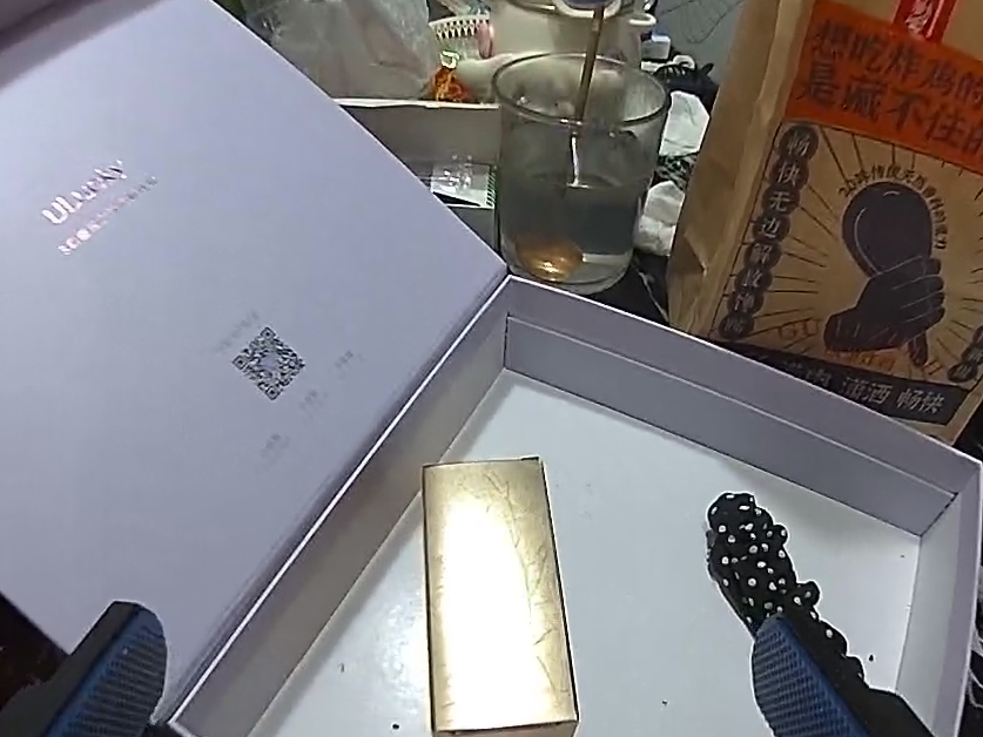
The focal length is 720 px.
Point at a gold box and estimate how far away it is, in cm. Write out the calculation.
Location: (498, 616)
Edges: (428, 612), (562, 604)
Size in pixels = sqrt((562 - 428)**2 + (612 - 604)**2) = 134 px
True size ~ 4.3 cm
Distance from the camera = focal length * true size / size in pixels = 720 * 4.3 / 134 = 23.1 cm
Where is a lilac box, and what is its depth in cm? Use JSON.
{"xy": [15, 188], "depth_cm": 20.5}
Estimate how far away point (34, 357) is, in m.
0.20
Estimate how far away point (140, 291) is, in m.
0.22
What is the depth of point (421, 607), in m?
0.26
